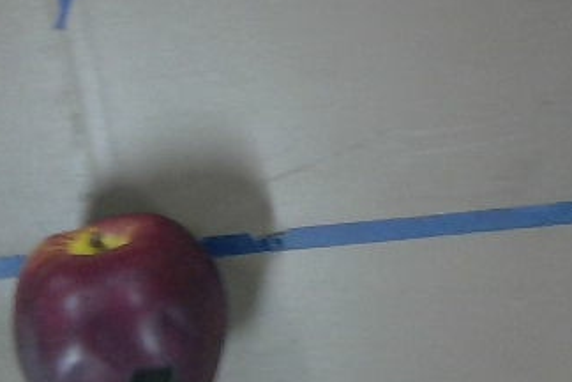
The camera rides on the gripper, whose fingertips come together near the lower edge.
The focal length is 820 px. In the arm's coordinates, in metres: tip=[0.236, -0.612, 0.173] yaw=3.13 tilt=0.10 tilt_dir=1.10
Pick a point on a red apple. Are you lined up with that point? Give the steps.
Red apple: at (120, 296)
Where the gripper would land: (410, 144)
Offset right in the image ≈ -0.105 m
Offset up in the image ≈ -0.041 m
Image right, in the arm's axes = (cos(yaw), sin(yaw)) = (cos(3.13), sin(3.13)) = (-1.000, 0.012)
Image up, in the arm's axes = (-sin(yaw), cos(yaw)) = (-0.012, -1.000)
Move = offset right × image right + offset up × image up = -0.105 × (-1.000, 0.012) + (-0.041) × (-0.012, -1.000) = (0.105, 0.040) m
Target = tip + move = (0.236, -0.612) + (0.105, 0.040) = (0.341, -0.572) m
Distance to move = √(0.105² + 0.040²) = 0.112 m
Lined up (within 0.02 m)? 0.112 ≥ 0.02, so no
